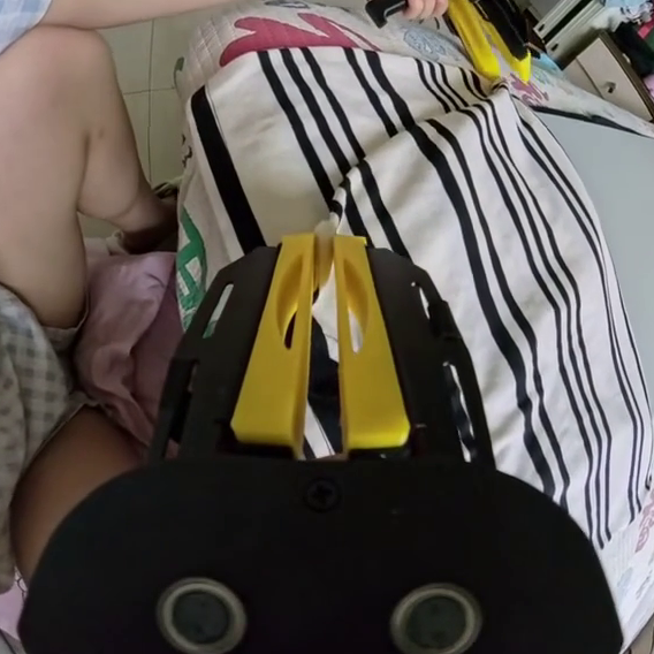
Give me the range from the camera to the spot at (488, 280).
20.2 centimetres

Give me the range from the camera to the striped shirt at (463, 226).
19.6 centimetres

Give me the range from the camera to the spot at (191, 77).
20.6 centimetres

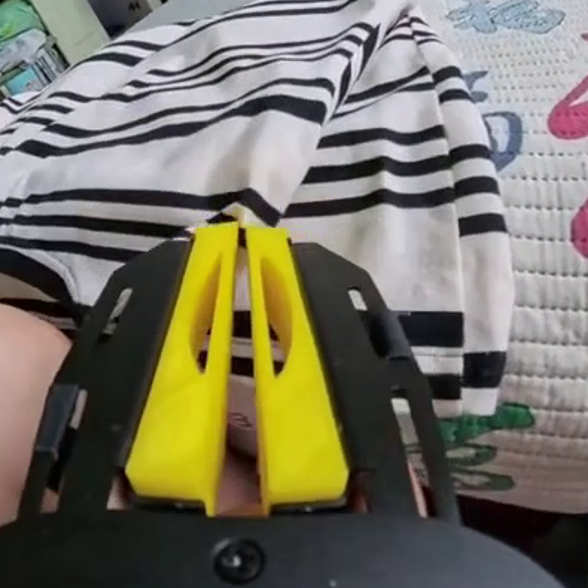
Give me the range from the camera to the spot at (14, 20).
164.9 centimetres

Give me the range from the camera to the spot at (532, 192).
15.9 centimetres

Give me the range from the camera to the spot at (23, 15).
167.2 centimetres

